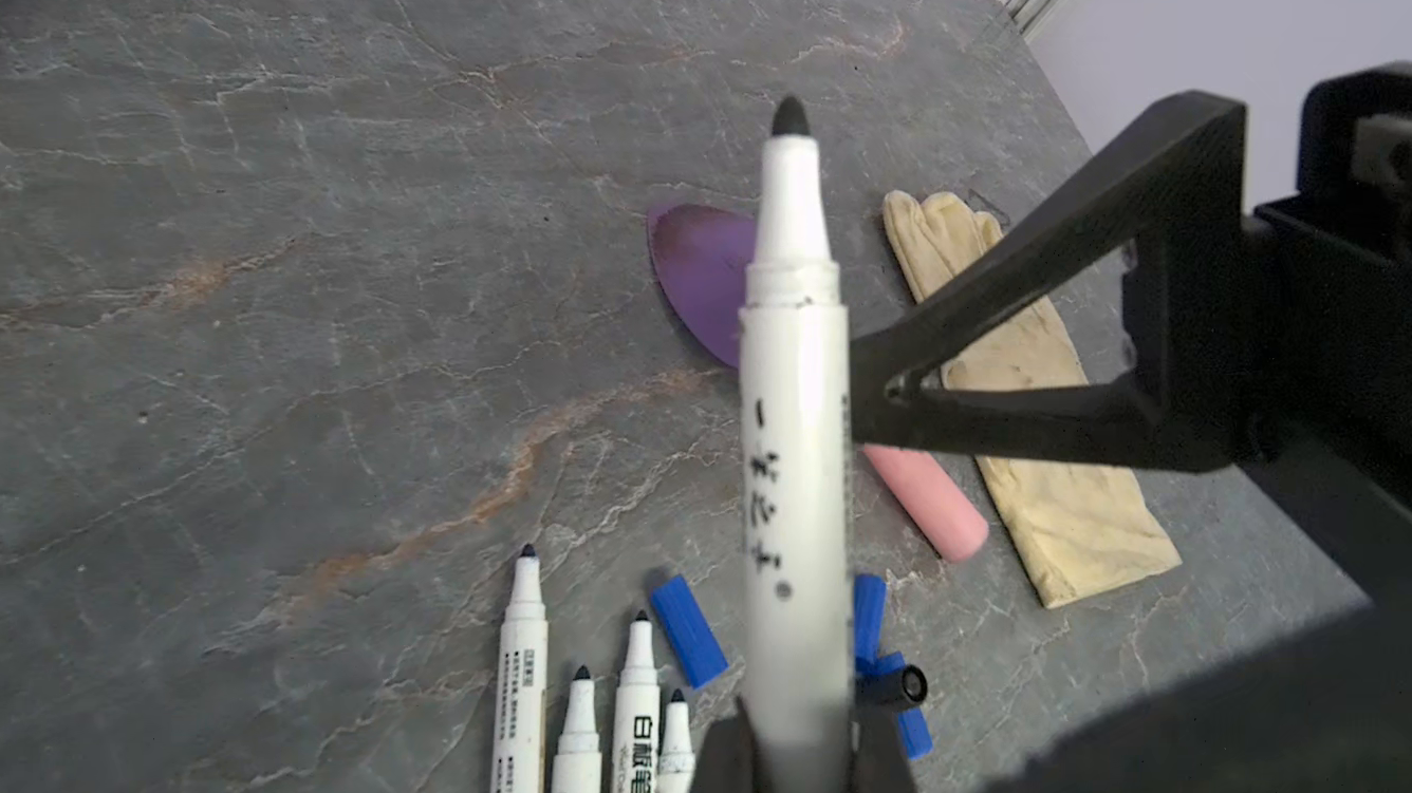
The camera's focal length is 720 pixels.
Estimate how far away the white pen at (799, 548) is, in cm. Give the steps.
Physical span: about 1.2 cm
Edge pixels: (745, 548), (844, 548)
Span in the image = 844 - 745 = 99 px
Depth = focal length * physical span / span in the image = 720 * 1.2 / 99 = 8.7 cm
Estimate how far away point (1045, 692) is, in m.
0.329
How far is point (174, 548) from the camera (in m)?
0.191
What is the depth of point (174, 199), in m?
0.234
